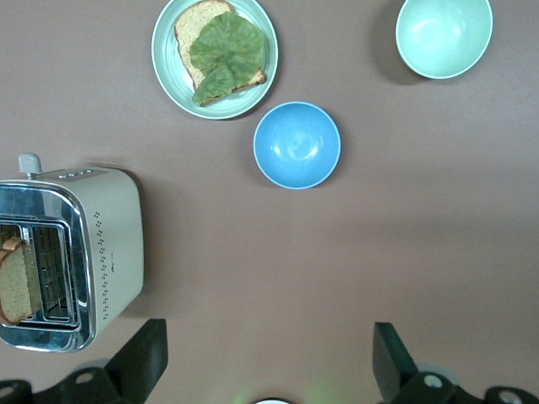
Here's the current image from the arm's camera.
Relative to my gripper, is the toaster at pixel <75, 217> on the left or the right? Left
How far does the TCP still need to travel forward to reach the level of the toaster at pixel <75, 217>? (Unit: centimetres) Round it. Approximately 29 centimetres
